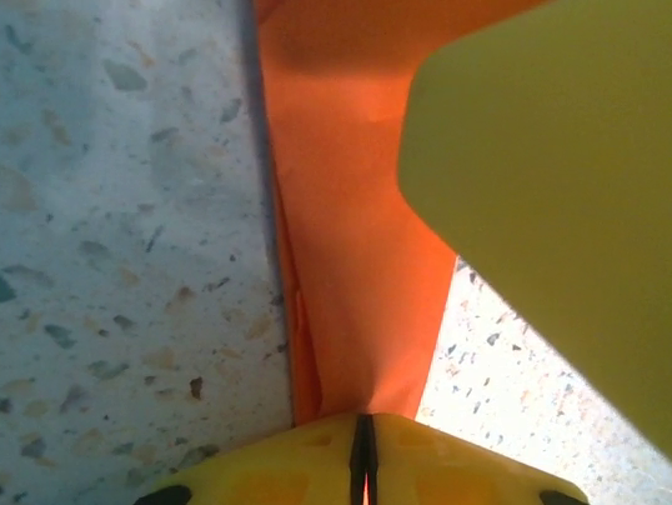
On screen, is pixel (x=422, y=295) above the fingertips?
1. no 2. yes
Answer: 2.
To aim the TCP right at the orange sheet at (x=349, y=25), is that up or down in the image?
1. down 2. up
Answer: 2.
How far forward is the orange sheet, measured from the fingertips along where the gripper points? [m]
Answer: 0.007 metres
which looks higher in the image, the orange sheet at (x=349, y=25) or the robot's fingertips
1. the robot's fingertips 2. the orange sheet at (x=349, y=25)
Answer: 2.
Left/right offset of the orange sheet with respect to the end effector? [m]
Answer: 0.003 metres left
